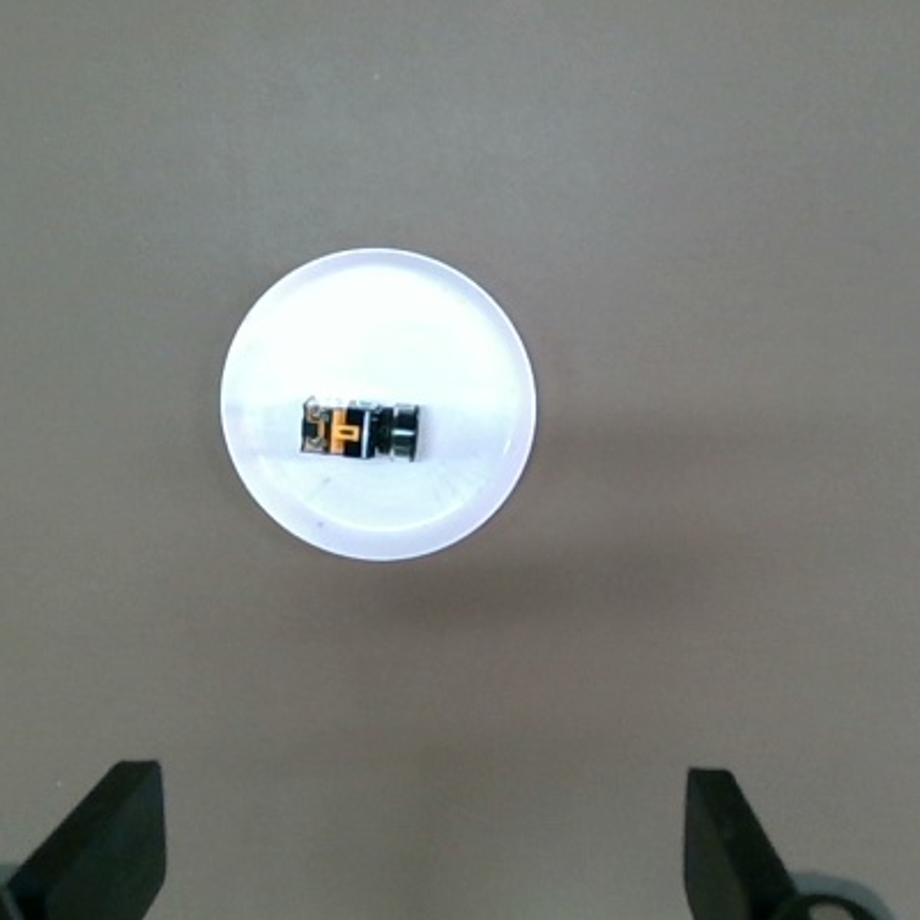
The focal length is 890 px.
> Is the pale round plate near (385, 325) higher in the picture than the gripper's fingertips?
yes
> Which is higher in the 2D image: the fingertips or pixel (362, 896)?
the fingertips
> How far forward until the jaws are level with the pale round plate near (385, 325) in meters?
approx. 0.383 m
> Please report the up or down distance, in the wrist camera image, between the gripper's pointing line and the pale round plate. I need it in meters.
up by 0.100 m
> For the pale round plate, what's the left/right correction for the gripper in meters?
left by 0.049 m
